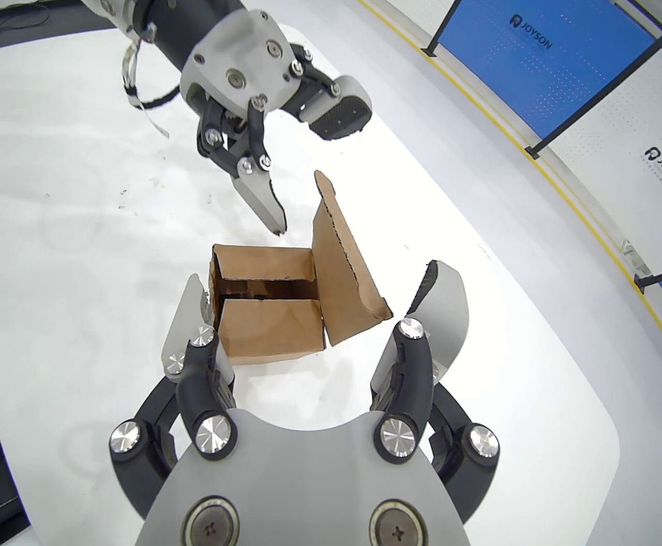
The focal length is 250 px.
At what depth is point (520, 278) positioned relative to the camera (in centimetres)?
137.6

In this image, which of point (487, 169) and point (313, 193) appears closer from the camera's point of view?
point (313, 193)

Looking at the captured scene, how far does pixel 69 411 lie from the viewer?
18.8 centimetres

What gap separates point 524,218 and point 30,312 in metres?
2.23

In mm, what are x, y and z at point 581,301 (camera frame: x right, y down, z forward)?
(1722, 217, 1461)

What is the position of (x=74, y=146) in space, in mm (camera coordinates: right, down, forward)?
(-276, -140, 280)

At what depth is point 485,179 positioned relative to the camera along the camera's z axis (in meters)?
1.67

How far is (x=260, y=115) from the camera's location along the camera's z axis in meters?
0.15

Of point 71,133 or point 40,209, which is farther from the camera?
point 71,133

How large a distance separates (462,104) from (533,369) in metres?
2.46

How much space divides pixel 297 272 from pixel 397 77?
2.35 meters

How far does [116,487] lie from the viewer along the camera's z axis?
17.5cm

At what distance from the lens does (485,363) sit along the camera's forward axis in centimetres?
30.3

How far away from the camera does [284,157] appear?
1.160ft

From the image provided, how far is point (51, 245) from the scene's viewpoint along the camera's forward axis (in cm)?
23.3

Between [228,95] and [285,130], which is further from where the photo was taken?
[285,130]

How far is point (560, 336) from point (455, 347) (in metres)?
1.84

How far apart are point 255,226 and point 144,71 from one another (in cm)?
30.8

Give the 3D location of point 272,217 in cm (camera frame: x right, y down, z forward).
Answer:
(-2.9, -3.3, 17.2)

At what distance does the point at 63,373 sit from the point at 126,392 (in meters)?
0.05

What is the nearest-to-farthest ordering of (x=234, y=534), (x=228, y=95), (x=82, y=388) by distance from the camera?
(x=234, y=534), (x=228, y=95), (x=82, y=388)

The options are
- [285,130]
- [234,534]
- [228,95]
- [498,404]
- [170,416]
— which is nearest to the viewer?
[234,534]

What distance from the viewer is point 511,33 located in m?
1.72
